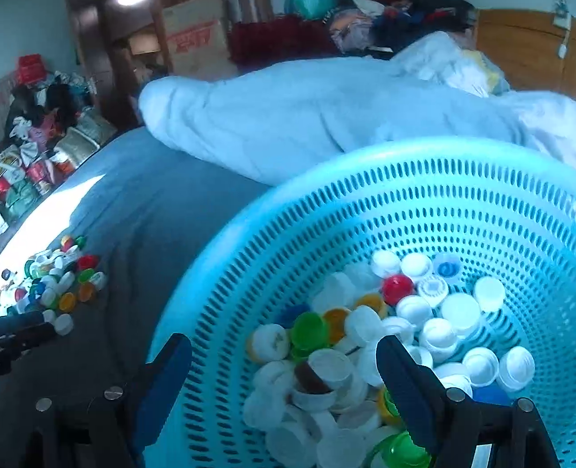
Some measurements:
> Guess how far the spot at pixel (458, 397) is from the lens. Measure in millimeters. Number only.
59
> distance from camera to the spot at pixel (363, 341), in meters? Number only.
0.182
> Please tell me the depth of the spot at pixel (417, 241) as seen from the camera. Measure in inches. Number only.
10.2
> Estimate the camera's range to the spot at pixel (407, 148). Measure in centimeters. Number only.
23.7
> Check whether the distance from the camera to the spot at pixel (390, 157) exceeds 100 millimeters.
Yes
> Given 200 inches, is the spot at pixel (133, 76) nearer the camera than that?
Yes
